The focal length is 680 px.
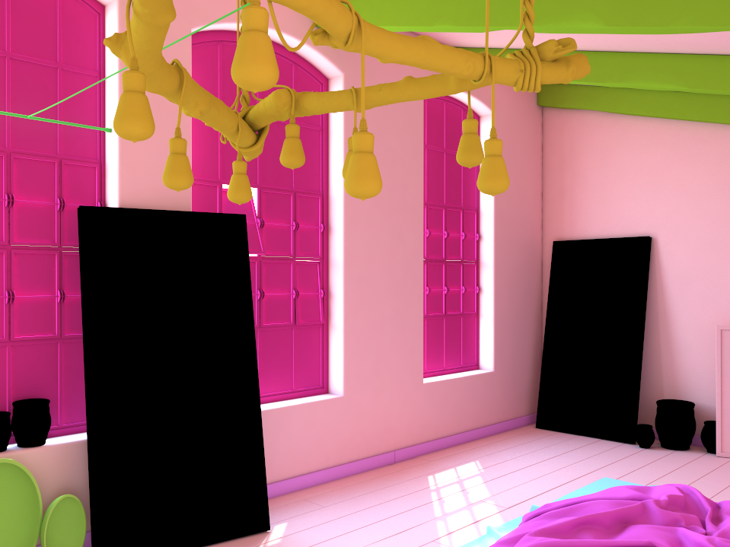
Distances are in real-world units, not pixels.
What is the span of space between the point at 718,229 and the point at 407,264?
3.23 meters

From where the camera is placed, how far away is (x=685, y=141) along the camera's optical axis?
7.14 m

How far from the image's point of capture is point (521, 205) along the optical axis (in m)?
7.97

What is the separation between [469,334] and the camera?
7590 mm

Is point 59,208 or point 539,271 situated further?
point 539,271

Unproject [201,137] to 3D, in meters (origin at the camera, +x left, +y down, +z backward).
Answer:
(1.25, -1.04, -5.15)

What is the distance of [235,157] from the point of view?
5373 mm

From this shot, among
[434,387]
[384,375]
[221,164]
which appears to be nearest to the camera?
[221,164]

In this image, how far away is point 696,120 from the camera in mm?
6990

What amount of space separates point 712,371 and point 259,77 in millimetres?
6834

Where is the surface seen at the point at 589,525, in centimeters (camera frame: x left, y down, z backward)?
(-121, 136, -363)

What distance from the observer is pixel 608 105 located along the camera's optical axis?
7593 millimetres

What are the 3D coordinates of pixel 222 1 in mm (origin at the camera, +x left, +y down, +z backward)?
(1057, -2023, -5042)

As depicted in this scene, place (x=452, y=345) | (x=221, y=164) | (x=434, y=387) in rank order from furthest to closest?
(x=452, y=345), (x=434, y=387), (x=221, y=164)

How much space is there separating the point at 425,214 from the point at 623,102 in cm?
259

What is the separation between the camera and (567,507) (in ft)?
13.1

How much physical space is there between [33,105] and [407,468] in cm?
423

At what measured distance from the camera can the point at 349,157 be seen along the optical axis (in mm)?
2554

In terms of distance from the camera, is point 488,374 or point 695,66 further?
point 488,374

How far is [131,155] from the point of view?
4.52 metres

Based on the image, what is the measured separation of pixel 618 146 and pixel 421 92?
5854 millimetres

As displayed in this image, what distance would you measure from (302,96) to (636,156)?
19.1 feet

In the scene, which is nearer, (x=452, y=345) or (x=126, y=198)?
(x=126, y=198)
